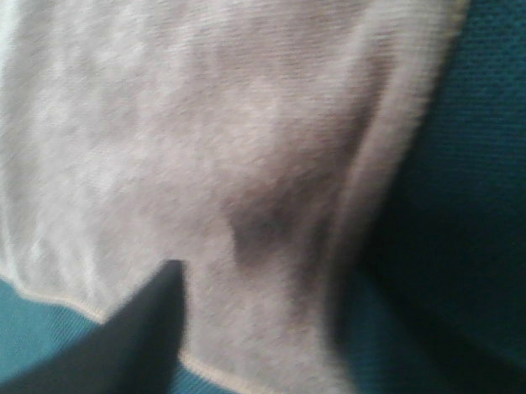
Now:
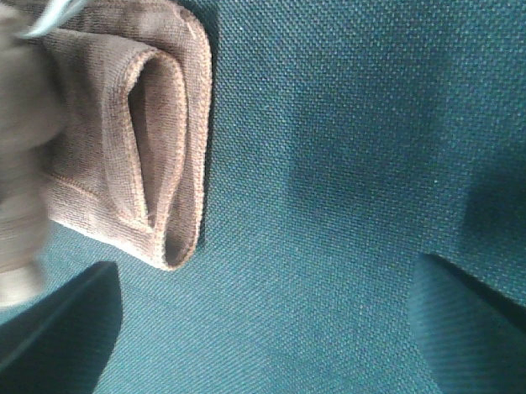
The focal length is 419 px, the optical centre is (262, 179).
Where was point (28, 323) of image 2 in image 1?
on the gripper
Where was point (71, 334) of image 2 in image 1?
on the gripper
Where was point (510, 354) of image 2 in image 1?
on the gripper
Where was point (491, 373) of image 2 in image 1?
on the gripper
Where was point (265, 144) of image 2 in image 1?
out of view
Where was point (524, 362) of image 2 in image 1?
on the gripper
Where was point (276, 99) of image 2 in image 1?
out of view
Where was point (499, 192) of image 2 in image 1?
out of view
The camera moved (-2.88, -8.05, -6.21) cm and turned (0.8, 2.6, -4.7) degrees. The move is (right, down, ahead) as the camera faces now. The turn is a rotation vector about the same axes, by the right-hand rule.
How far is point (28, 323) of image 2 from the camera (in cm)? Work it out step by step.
Same point in image 1: it moves with the camera, so can't triangulate
Estimated depth: about 8.4 cm
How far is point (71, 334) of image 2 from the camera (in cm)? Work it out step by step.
Same point in image 1: it moves with the camera, so can't triangulate
Estimated depth: about 9.2 cm
